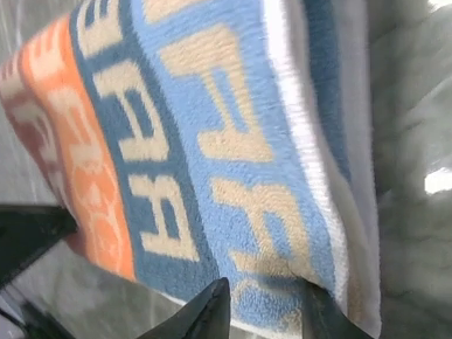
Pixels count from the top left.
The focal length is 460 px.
The approach-axis offset between the TCP and the towel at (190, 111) is 1.5 inches.
To be in line with the towel, the fingertips should slide 0.9 inches to the left.
